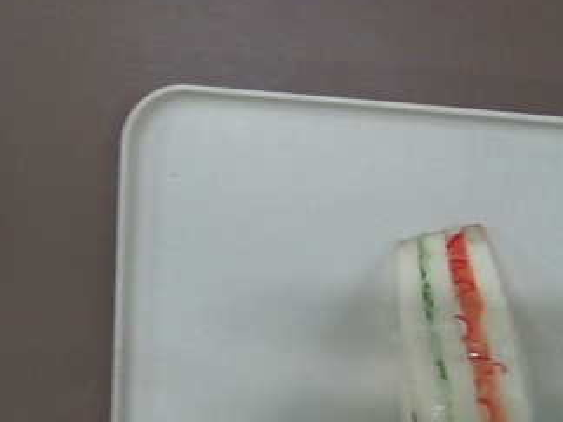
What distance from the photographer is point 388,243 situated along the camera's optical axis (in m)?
0.364

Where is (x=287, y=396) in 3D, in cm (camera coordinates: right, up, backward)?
(0.4, -10.6, -37.7)

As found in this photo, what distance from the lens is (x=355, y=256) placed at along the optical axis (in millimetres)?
366

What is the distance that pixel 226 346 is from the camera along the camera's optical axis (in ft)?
1.249

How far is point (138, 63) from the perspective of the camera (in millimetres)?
378

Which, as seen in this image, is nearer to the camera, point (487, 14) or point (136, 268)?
point (487, 14)

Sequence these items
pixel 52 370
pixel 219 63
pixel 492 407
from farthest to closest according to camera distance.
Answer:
1. pixel 52 370
2. pixel 219 63
3. pixel 492 407

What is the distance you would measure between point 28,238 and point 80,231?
0.100ft

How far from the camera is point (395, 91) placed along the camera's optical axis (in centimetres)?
35.9

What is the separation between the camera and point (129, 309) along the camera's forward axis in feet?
1.265

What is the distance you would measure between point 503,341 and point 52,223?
0.252 meters

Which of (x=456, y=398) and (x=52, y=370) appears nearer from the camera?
(x=456, y=398)

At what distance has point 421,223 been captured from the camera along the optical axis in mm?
360

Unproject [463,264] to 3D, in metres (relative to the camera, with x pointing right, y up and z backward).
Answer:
(0.094, -0.028, -0.339)

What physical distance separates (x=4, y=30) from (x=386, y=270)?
0.244 m

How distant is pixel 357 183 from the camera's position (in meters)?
0.364

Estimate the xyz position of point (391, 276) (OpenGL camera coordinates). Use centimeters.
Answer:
(6.1, -3.6, -36.5)

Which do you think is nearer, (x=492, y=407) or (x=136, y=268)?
(x=492, y=407)

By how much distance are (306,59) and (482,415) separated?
7.96 inches

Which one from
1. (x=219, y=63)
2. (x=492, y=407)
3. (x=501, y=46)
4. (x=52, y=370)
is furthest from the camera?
(x=52, y=370)

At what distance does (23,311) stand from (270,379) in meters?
0.147

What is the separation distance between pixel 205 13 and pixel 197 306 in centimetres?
15.8

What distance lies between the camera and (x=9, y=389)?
1.322 ft
